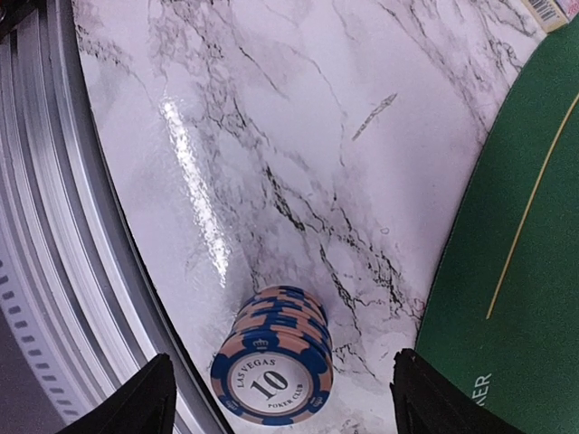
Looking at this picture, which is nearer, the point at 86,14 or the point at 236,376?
the point at 236,376

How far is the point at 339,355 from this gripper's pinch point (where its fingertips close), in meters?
0.053

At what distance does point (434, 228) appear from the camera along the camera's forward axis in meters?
0.127

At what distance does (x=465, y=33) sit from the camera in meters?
0.113

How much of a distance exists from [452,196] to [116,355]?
193 mm

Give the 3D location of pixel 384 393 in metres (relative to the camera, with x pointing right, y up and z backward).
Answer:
(0.053, -0.094, -0.139)

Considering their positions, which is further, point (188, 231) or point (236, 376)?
point (188, 231)

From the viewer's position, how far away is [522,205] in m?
0.121

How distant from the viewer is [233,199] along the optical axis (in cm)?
13.0

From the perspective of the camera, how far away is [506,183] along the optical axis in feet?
0.394

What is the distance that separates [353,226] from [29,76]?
199 mm

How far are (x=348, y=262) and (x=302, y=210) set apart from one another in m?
0.030

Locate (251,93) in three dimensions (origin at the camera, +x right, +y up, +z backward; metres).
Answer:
(-0.013, 0.051, -0.124)

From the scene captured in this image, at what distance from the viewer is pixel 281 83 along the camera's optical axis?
0.123 metres

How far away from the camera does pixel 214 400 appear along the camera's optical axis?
14.7 cm

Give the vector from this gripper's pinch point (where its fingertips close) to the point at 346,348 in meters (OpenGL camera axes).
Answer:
(0.029, -0.012, -0.043)

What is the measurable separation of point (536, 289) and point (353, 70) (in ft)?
0.482

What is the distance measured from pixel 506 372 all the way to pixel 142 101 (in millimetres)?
242

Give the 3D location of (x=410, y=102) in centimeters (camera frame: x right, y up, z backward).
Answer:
(5.5, 4.8, -12.0)

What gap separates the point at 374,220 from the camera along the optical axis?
12.8 cm

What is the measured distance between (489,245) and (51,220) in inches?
8.91

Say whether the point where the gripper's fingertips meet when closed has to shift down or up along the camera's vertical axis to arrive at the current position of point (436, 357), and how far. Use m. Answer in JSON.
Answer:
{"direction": "down", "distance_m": 0.020}

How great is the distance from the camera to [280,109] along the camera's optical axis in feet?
0.407

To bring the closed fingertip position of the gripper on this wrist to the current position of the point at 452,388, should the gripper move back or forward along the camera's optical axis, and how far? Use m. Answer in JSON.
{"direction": "back", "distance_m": 0.028}
